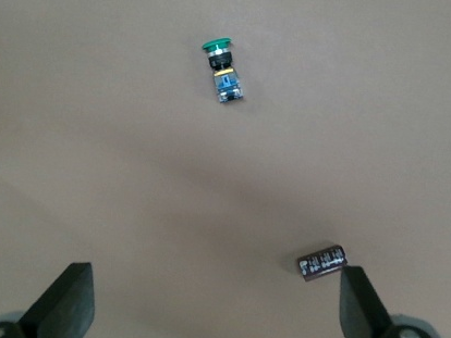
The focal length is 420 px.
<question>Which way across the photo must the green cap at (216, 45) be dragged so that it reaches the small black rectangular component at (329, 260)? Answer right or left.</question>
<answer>Right.</answer>
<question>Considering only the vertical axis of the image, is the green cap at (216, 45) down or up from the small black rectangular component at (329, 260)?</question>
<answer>Up.</answer>
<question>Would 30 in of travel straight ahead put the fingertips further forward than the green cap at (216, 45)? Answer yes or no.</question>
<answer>Yes.</answer>
